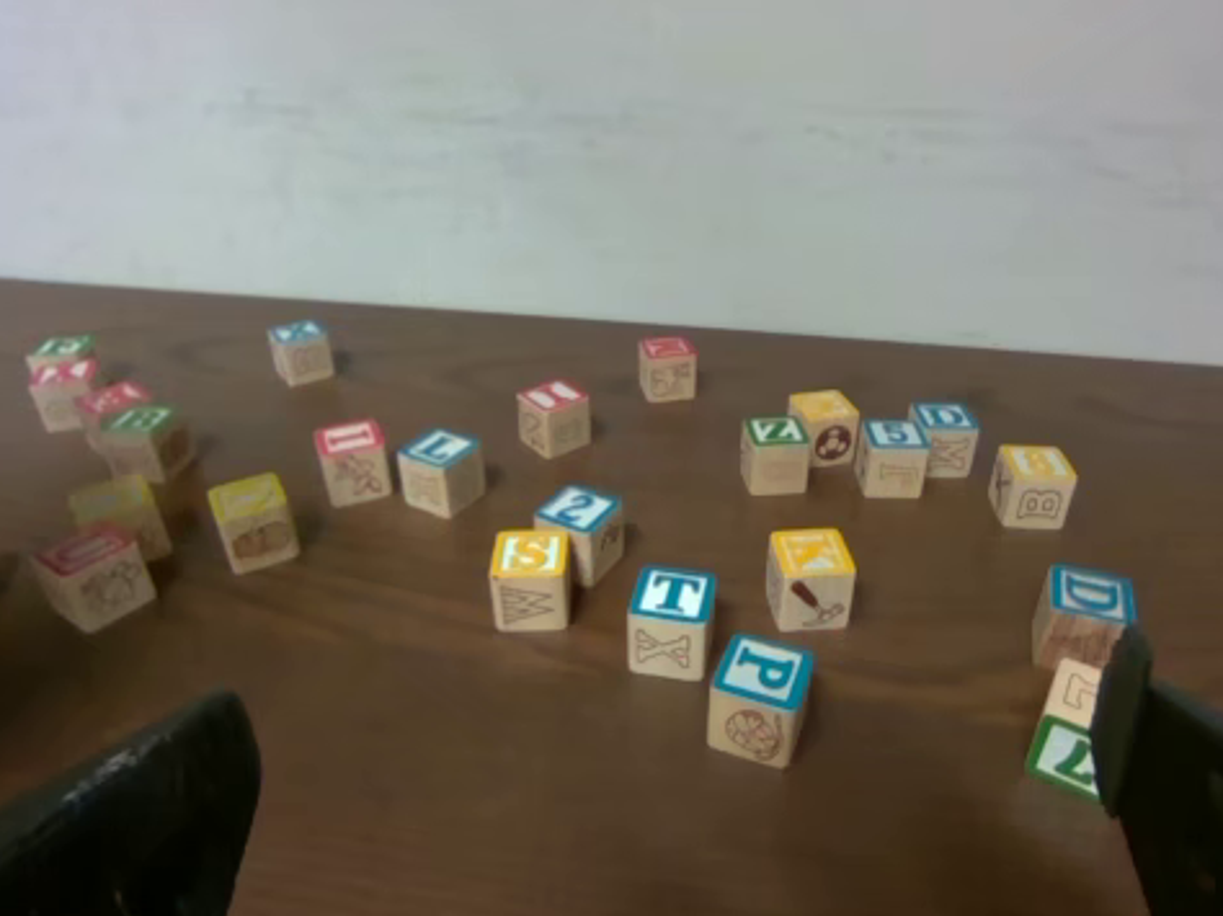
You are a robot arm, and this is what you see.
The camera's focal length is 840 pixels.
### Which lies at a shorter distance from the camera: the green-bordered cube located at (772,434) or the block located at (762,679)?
The block, it seems.

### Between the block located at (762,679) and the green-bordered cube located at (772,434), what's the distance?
They're about 0.167 meters apart.

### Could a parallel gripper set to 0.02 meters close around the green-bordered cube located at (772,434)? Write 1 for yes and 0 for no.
0

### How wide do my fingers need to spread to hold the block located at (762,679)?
About 0.030 meters, judging by the image.

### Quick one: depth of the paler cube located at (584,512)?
Depth: 0.364 meters.

